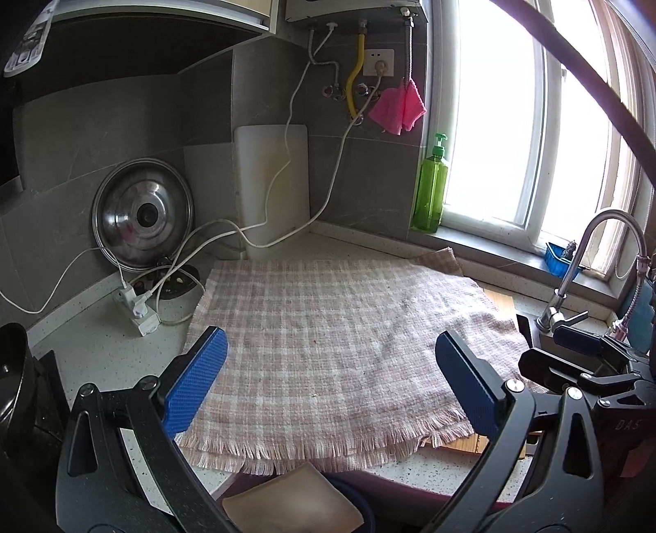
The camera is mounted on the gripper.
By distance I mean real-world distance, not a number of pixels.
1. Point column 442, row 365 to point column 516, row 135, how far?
80.7 centimeters.
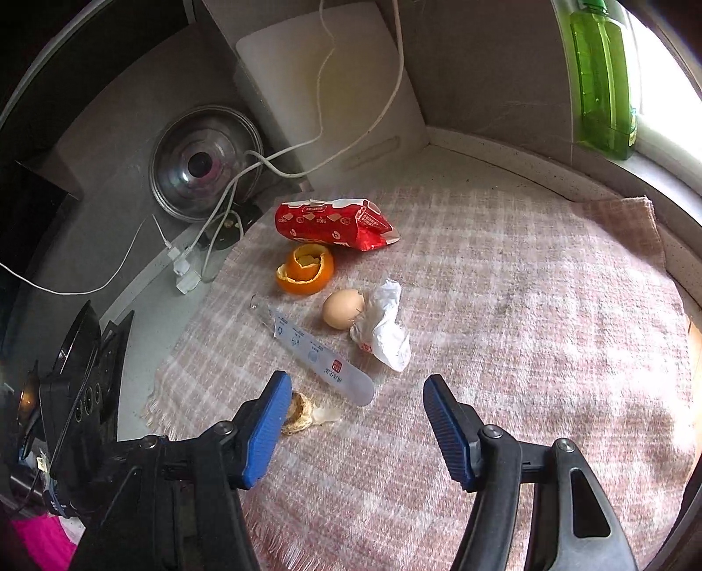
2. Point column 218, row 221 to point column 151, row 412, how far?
46.2 centimeters.
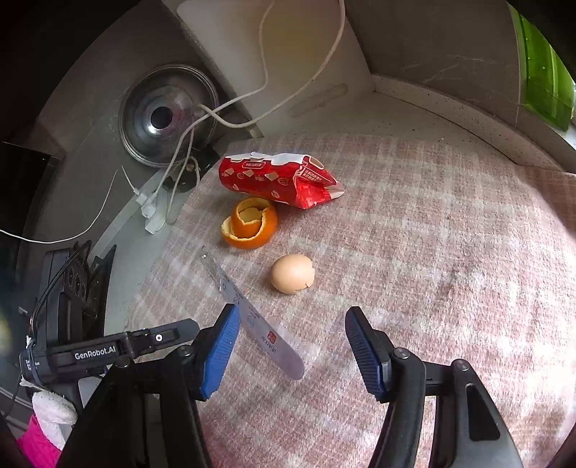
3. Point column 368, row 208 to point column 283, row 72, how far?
29.9 centimeters.
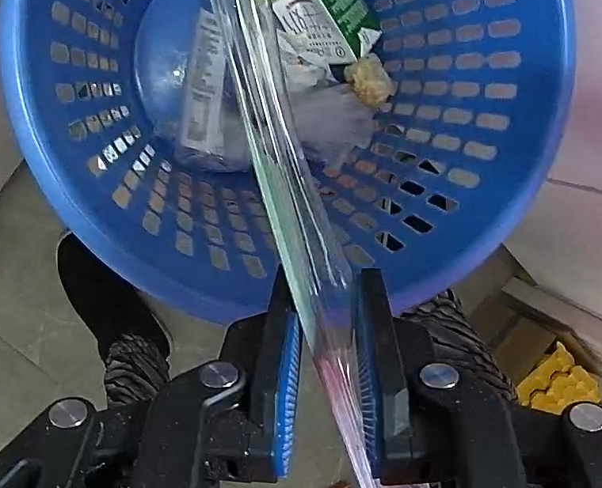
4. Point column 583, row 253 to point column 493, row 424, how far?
54.6 centimeters.
